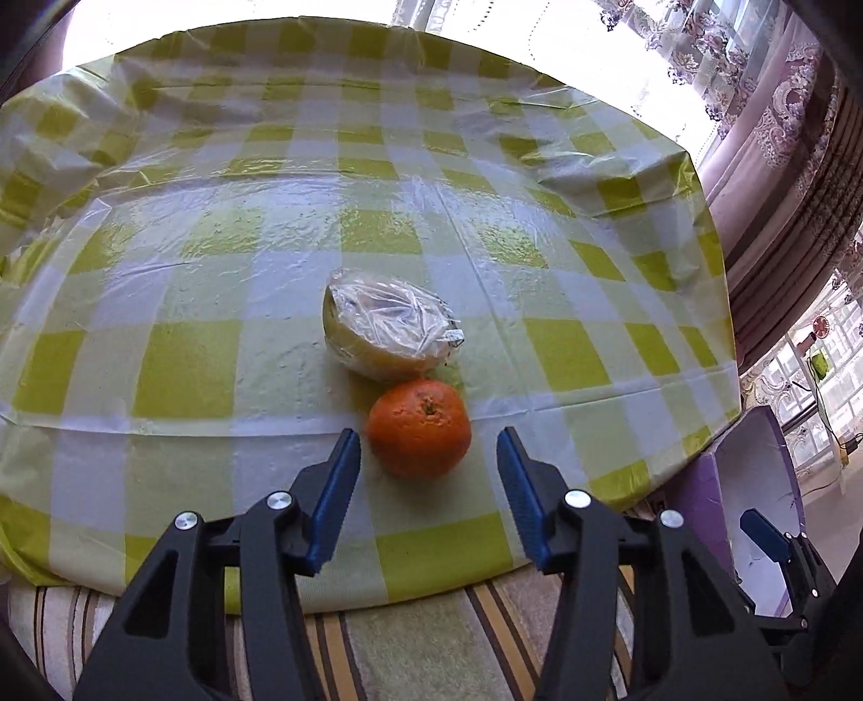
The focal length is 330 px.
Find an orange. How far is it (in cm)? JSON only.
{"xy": [418, 429], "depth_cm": 11.5}
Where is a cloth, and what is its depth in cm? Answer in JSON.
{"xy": [187, 186], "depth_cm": 21.0}
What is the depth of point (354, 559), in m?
0.109
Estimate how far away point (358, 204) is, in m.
0.242
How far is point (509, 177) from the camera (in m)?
0.372
